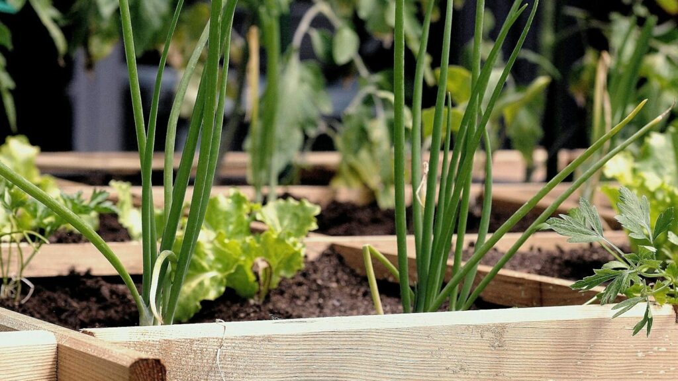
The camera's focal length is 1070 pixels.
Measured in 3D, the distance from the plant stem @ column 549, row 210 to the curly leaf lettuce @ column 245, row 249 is 349 mm.
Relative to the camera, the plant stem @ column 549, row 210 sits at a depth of 972 mm.
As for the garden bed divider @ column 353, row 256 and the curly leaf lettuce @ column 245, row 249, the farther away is the garden bed divider.
